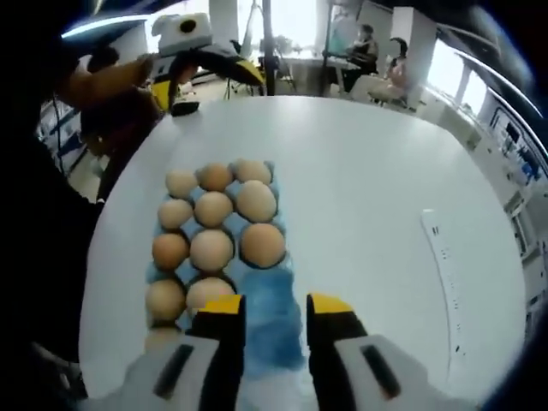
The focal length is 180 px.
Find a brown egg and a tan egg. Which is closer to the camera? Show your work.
Brown egg: pixel (263, 241), depth ≈ 14.6 cm
Tan egg: pixel (255, 200), depth ≈ 17.3 cm
Depths: 14.6 < 17.3
Closer to the camera: brown egg
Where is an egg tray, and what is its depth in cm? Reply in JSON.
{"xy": [272, 312], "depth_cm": 13.3}
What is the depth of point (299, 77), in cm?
202.6
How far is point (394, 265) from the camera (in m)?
0.176
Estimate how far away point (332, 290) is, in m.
0.164
